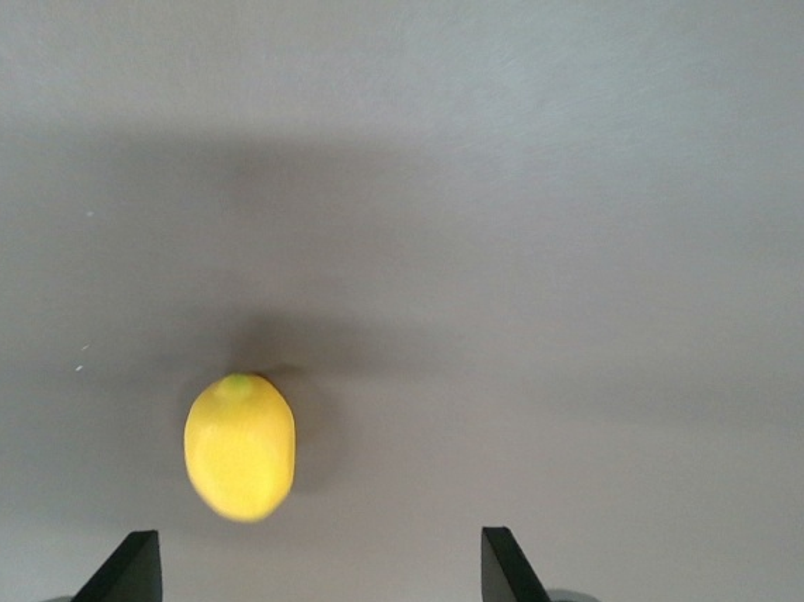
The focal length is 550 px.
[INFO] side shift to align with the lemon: Left 2.1 inches.
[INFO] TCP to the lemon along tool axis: 5.4 inches.
